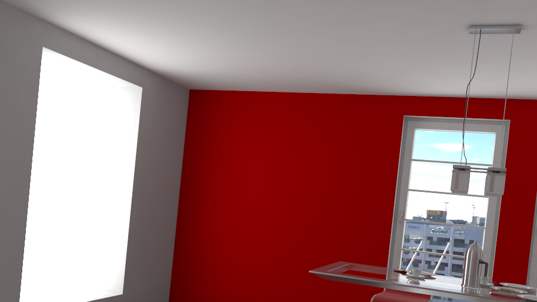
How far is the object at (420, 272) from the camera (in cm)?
359.2
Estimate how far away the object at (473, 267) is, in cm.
321.8
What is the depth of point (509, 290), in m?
3.137
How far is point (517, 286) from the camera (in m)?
3.389
